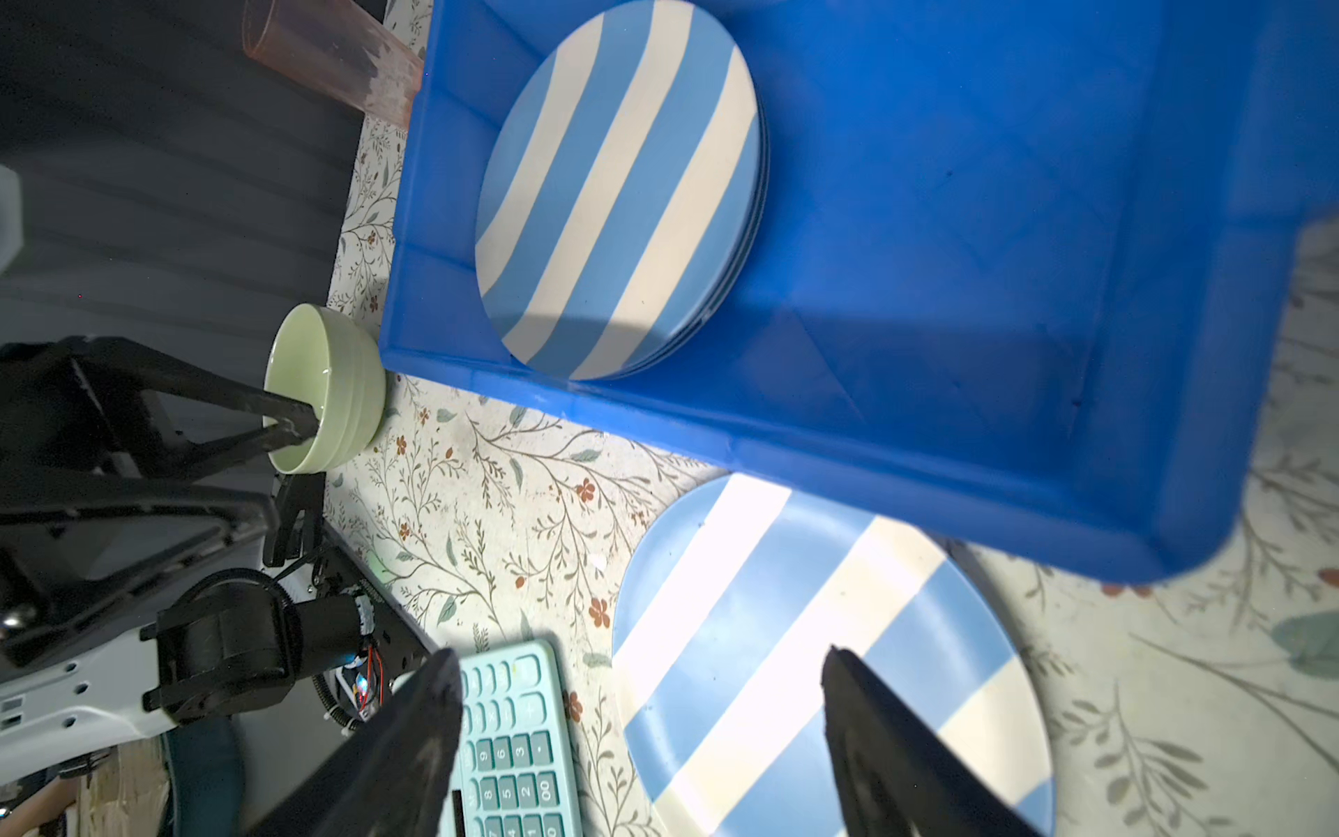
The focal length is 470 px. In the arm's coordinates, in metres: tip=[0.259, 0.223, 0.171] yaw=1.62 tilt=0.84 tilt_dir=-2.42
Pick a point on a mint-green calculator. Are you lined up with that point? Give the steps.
Mint-green calculator: at (513, 780)
Where the gripper would land if lowered vertically: (832, 564)
Error right in the picture ≈ -0.206 m
Error up in the picture ≈ -0.142 m
Picture right, in the arm's axes = (cos(yaw), sin(yaw)) = (cos(1.62), sin(1.62)) = (-0.049, 0.999)
Picture up, in the arm's axes = (-sin(yaw), cos(yaw)) = (-0.999, -0.049)
Move = error right × picture right + error up × picture up = -0.206 × (-0.049, 0.999) + (-0.142) × (-0.999, -0.049) = (0.152, -0.199) m
Target = tip + move = (0.259, 0.223) + (0.152, -0.199) = (0.411, 0.024) m
Length of the move = √(0.152² + (-0.199)²) = 0.250 m
Lined up (within 0.02 m)? 0.250 ≥ 0.02, so no
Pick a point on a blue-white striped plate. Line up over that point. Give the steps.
Blue-white striped plate: at (769, 573)
Where the gripper would land if lowered vertically: (832, 564)
Error right in the picture ≈ -0.031 m
Error up in the picture ≈ -0.006 m
Picture right, in the arm's axes = (cos(yaw), sin(yaw)) = (cos(1.62), sin(1.62)) = (-0.049, 0.999)
Picture up, in the arm's axes = (-sin(yaw), cos(yaw)) = (-0.999, -0.049)
Move = error right × picture right + error up × picture up = -0.031 × (-0.049, 0.999) + (-0.006) × (-0.999, -0.049) = (0.008, -0.031) m
Target = tip + move = (0.259, 0.223) + (0.008, -0.031) = (0.267, 0.192) m
Length of the move = √(0.008² + (-0.031)²) = 0.032 m
Lined up before the move (within 0.02 m)? 0.032 ≥ 0.02, so no
